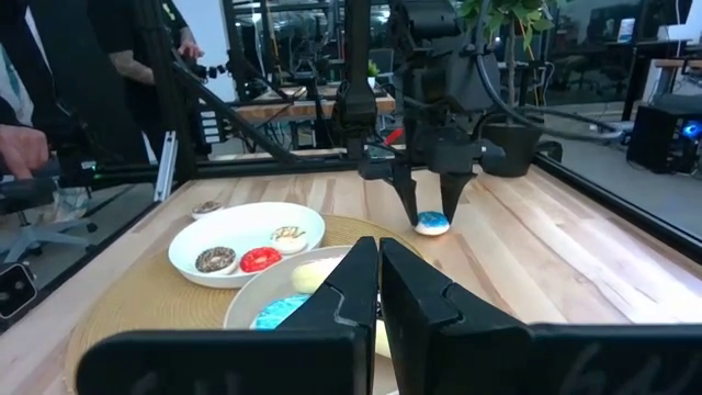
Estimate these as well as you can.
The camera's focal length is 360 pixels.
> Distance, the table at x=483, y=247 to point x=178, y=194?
21.9 in
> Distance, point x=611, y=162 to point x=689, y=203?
37.9 in
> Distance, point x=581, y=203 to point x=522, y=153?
5.5 in
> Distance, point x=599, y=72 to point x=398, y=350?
202.7 in
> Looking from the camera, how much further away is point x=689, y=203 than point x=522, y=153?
72.0 in
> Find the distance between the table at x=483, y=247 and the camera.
17.5 in
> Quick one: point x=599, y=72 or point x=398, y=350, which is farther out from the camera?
point x=599, y=72
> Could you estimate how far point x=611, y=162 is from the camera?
131.8 in
